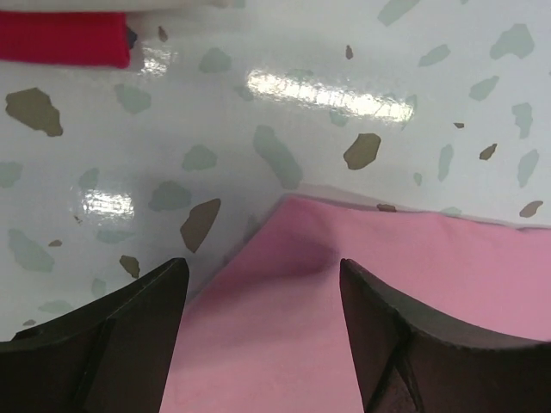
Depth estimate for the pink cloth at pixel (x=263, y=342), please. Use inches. Depth: 7 in.
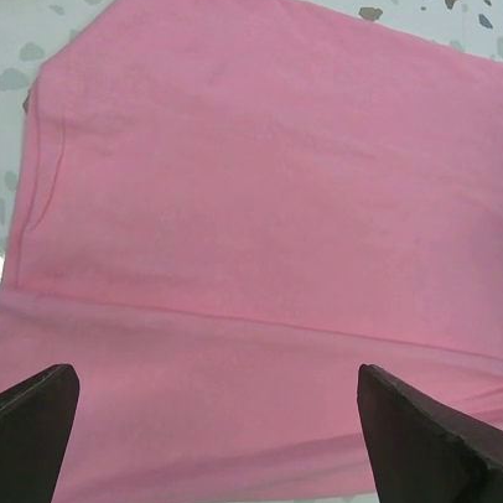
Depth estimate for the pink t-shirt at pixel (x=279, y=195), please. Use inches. Depth: 13 in.
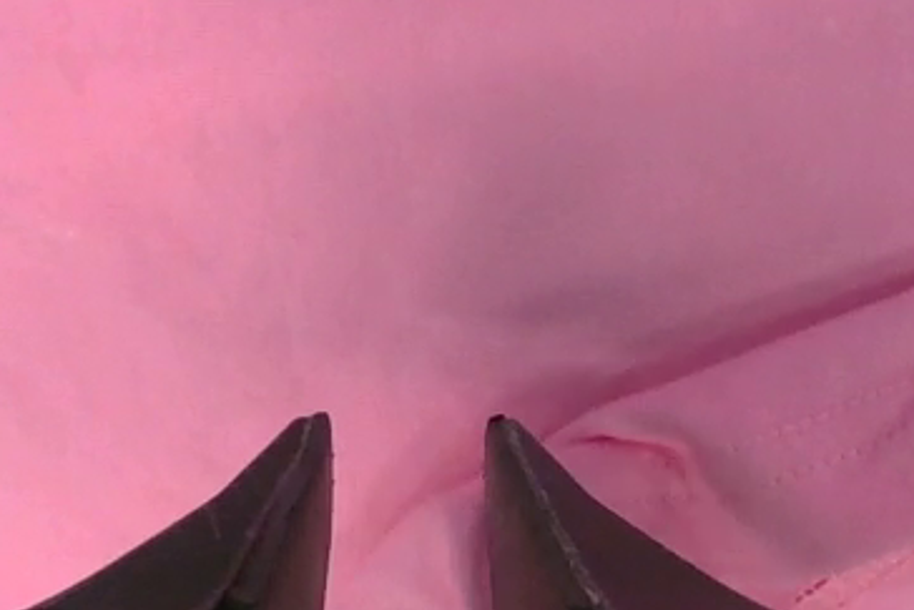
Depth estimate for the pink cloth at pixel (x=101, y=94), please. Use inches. Depth: 7 in.
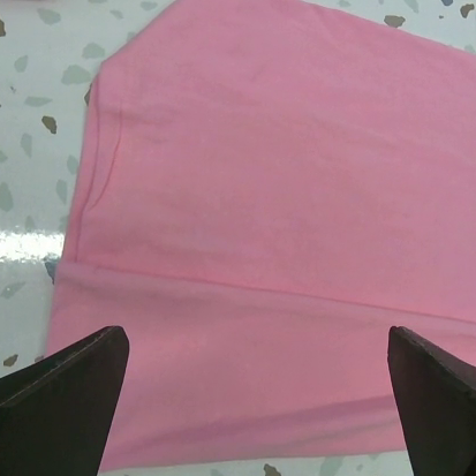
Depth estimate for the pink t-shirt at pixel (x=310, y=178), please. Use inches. Depth: 13 in.
